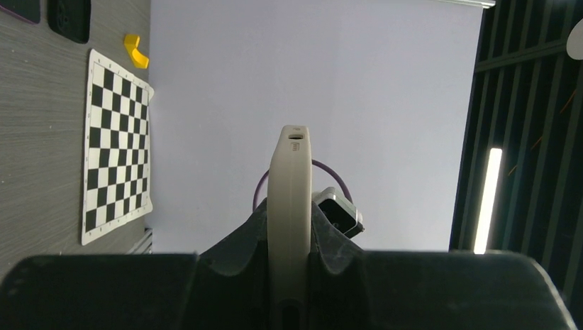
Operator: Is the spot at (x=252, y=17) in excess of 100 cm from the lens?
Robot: No
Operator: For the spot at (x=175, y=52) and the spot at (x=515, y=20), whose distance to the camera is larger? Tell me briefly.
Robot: The spot at (x=515, y=20) is the farther one.
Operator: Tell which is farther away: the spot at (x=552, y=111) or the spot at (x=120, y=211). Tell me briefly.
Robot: The spot at (x=552, y=111), by depth.
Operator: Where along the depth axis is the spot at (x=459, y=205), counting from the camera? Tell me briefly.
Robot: It's about 270 cm away.
